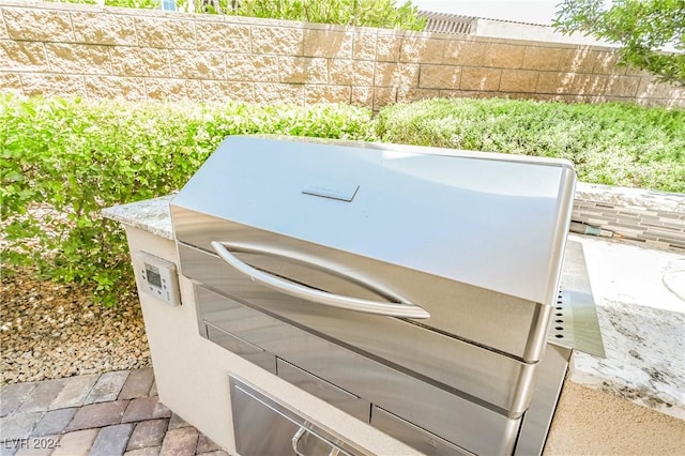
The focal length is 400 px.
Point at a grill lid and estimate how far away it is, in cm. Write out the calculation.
Position in the image: (399, 207)
Edge pixels: (197, 175), (566, 229)
Span in the image = sqrt((566 - 197)**2 + (229 - 175)**2) = 373 px
Physical span ~ 85.4 cm
Depth = focal length * physical span / span in the image = 400 * 85.4 / 373 = 91.6 cm
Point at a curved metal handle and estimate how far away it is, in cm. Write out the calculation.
Position in the image: (320, 294)
Edge pixels: (213, 247), (429, 316)
Span in the image = sqrt((429 - 213)**2 + (316 - 247)**2) = 227 px
Physical span ~ 51.5 cm
Depth = focal length * physical span / span in the image = 400 * 51.5 / 227 = 90.7 cm
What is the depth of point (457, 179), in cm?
91.0
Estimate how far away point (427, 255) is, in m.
0.836
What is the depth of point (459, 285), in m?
0.797
